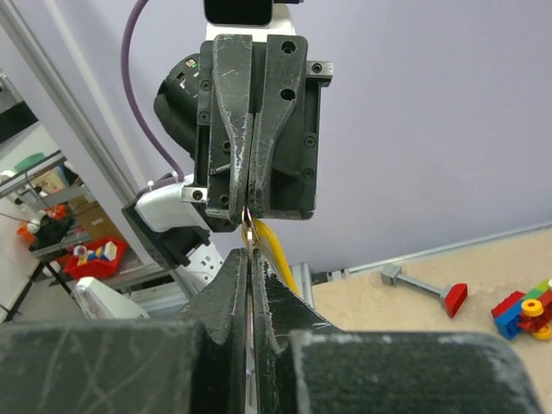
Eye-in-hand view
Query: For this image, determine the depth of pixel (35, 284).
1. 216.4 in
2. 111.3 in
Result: 2
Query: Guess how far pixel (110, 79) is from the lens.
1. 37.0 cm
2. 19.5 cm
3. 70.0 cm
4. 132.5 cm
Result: 3
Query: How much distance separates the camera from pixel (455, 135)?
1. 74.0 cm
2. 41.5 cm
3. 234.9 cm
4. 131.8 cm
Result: 1
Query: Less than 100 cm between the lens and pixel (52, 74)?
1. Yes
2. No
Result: 1
